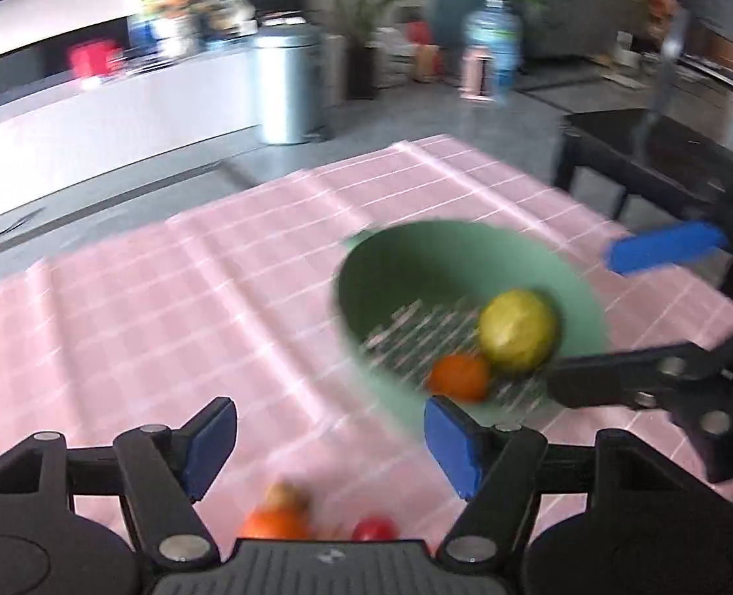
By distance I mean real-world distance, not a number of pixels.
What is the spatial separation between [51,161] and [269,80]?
2.576 ft

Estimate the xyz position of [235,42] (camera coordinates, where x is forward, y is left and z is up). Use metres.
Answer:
(1.589, 0.471, 0.952)

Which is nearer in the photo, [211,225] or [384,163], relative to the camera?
[211,225]

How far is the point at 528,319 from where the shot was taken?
0.327 m

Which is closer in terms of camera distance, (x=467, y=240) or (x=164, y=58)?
(x=467, y=240)

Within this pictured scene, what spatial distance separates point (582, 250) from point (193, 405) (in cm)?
40.6

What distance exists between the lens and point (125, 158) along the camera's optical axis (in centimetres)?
149.0

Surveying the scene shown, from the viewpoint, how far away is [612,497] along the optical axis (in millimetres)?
69

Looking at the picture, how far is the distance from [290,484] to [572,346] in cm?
21.0

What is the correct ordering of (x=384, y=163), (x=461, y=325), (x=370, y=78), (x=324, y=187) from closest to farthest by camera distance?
1. (x=461, y=325)
2. (x=324, y=187)
3. (x=384, y=163)
4. (x=370, y=78)

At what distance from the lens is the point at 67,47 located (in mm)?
1361

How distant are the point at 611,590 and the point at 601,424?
31.2 centimetres

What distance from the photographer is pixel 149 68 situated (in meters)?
1.396

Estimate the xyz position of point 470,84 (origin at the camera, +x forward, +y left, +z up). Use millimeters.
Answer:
(2061, -490, 976)

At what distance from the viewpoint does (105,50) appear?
1343mm

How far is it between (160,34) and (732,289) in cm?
182.6

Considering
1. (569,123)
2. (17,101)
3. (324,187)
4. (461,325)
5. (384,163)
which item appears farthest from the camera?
(17,101)

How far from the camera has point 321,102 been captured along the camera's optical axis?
5.232 ft

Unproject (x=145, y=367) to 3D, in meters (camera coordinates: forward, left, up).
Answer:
(0.341, 0.167, -0.054)

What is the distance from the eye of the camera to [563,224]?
51.8cm

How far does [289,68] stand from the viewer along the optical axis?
145.0 cm

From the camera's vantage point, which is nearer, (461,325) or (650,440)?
(650,440)

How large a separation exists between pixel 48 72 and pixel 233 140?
2.559ft
